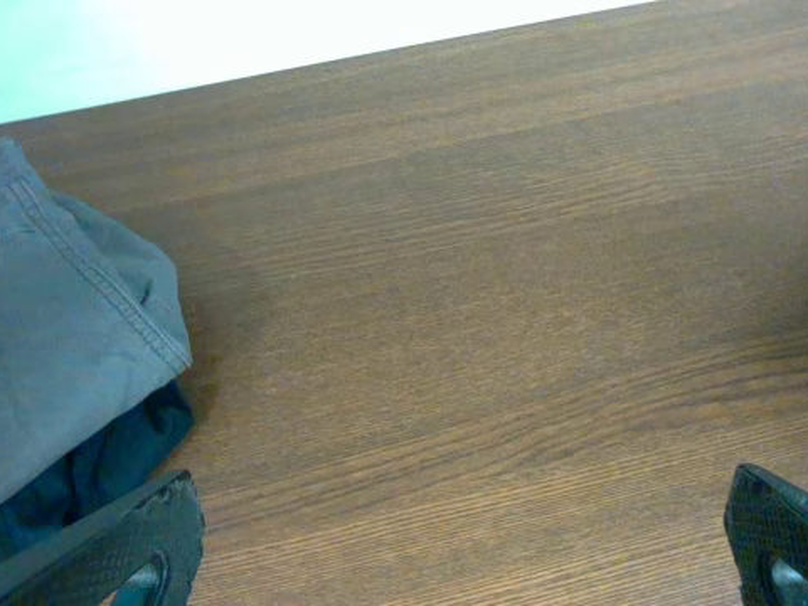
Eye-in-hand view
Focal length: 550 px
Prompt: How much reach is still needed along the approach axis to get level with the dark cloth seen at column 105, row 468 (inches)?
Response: 6.4 inches.

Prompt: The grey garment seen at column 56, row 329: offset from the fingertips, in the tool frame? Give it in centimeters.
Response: Left by 22.7 centimeters, then down by 7.1 centimeters, then forward by 19.1 centimeters.

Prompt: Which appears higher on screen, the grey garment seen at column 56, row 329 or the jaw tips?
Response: The grey garment seen at column 56, row 329.

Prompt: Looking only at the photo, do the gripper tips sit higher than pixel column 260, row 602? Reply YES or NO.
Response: YES.

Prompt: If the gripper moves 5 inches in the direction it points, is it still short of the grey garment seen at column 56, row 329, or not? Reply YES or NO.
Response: YES.

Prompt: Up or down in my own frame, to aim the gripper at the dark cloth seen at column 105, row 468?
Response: Down.

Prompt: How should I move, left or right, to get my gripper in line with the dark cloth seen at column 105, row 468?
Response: Left.

